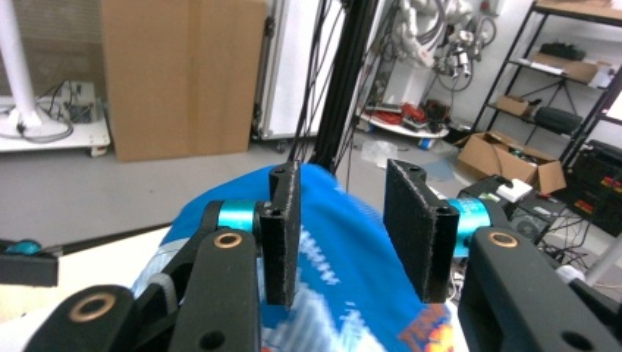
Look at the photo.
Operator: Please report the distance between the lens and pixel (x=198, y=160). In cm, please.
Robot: 188.6
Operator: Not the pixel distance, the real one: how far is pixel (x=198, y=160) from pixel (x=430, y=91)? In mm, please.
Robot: 2551
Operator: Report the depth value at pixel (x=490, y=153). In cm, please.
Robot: 235.4
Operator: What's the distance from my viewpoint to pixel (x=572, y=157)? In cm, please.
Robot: 238.6
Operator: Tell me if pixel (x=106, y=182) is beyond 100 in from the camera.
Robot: no
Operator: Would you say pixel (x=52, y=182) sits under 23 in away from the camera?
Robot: no
